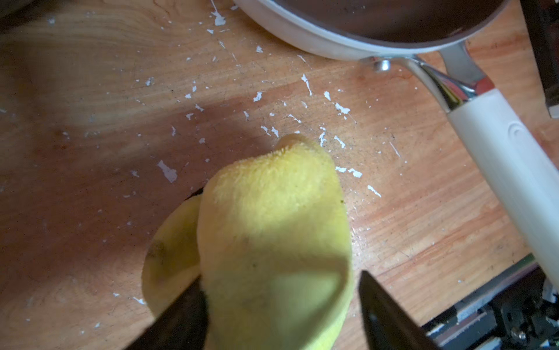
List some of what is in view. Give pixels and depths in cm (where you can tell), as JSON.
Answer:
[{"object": "cloth", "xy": [272, 227], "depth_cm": 8.2}, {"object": "white pan", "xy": [302, 36]}]

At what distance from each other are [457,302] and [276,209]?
282 mm

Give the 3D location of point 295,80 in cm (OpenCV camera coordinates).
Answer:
(1.3, -8.5, 20.0)

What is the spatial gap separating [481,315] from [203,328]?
0.33 meters

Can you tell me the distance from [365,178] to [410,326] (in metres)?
0.16

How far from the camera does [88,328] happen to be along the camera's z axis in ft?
0.49

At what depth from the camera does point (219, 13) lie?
18.6 centimetres

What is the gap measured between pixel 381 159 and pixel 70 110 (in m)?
0.29

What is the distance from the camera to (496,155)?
0.12 metres

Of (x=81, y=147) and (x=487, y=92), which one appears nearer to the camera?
(x=487, y=92)

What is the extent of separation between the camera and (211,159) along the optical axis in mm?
176

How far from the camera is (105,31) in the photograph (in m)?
0.16

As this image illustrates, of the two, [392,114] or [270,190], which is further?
[392,114]

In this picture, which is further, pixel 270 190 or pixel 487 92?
pixel 487 92

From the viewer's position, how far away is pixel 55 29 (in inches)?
6.11

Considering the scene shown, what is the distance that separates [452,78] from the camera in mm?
135

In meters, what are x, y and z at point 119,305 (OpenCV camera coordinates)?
(-0.129, 0.100, 0.154)

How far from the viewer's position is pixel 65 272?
0.15 m
